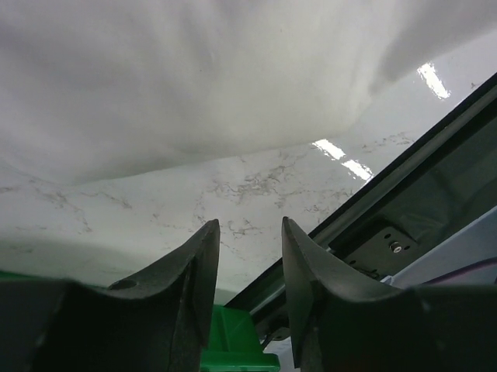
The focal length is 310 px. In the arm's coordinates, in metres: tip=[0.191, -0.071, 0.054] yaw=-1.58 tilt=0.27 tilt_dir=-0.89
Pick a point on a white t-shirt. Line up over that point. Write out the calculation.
White t-shirt: at (194, 77)
Where the gripper would land: (233, 166)
Offset right in the picture ≈ -0.017 m
Offset up in the picture ≈ 0.057 m
Picture right, in the arm's axes = (cos(yaw), sin(yaw)) = (cos(-1.58), sin(-1.58)) = (-0.009, -1.000)
Picture up, in the arm's axes = (-sin(yaw), cos(yaw)) = (1.000, -0.009)
Move = offset right × picture right + offset up × picture up = -0.017 × (-0.009, -1.000) + 0.057 × (1.000, -0.009) = (0.057, 0.016) m
Goal = tip + move = (0.191, -0.071) + (0.057, 0.016) = (0.248, -0.055) m
Length of the move = √(0.057² + 0.016²) = 0.059 m
Lined up before moving (within 0.02 m)? 0.059 ≥ 0.02, so no
